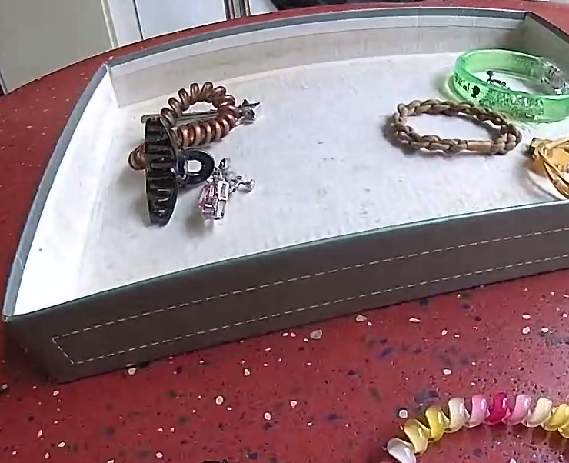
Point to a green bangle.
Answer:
(515,80)

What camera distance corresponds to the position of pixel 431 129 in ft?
0.729

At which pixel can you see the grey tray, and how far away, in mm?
(374, 287), 142 mm

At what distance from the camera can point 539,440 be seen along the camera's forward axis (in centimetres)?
11.0

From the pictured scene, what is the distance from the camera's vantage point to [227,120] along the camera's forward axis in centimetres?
23.5

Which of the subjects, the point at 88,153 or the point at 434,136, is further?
the point at 88,153

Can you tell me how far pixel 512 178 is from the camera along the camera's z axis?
0.190 meters

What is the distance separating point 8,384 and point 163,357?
70mm

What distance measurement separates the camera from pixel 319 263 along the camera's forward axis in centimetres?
13.1

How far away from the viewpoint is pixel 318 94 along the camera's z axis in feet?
0.862

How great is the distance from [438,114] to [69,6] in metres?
0.839

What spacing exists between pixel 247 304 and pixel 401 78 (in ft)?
0.635

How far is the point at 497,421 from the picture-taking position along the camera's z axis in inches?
4.41

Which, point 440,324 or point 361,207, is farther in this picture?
point 361,207

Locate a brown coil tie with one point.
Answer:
(190,119)

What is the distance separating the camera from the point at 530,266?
148mm

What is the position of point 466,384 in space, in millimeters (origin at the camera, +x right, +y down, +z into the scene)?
(53, 44, 127)

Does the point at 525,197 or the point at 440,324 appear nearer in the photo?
the point at 440,324

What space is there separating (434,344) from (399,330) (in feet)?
0.040

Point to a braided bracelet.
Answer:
[449, 127]

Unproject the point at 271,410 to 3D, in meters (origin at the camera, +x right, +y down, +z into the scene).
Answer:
(-0.005, 0.051, 0.131)
